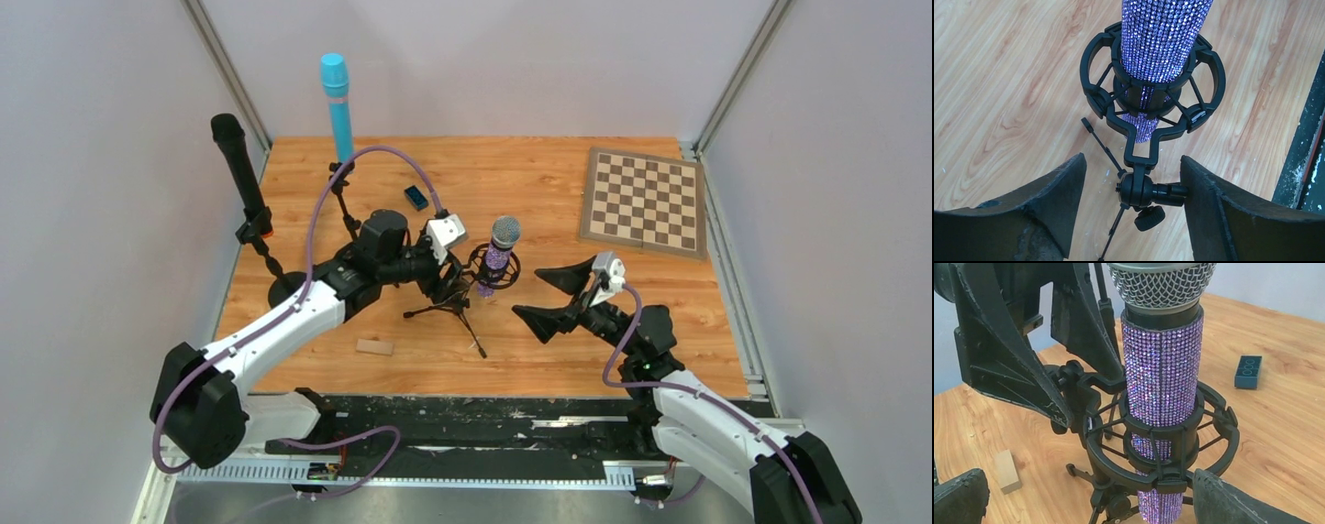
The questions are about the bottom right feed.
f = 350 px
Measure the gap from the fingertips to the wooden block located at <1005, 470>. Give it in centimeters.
35
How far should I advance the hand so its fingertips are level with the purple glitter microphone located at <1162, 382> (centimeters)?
5
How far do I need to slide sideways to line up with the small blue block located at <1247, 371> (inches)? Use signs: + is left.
-9
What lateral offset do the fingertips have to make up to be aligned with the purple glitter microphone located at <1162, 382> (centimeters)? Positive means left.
-4
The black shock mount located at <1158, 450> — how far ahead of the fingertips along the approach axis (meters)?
0.05
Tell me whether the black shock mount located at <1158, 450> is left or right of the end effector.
right
